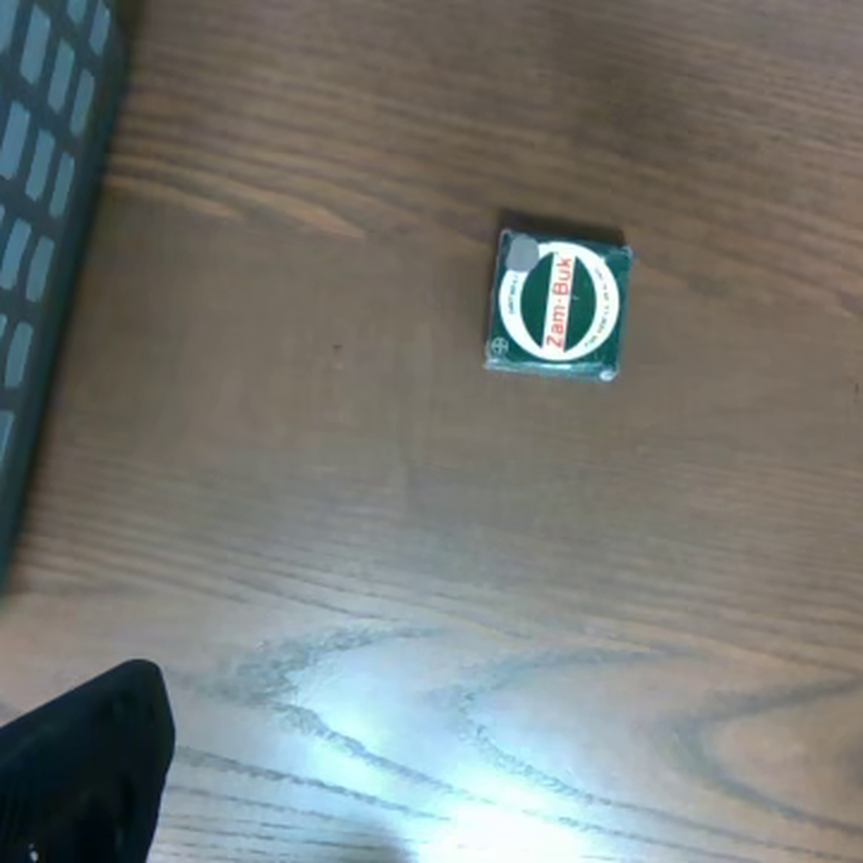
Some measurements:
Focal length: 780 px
### What's the actual width across the small green Zam-Buk box? Tell me briefly.
The width across the small green Zam-Buk box works out to 0.063 meters.

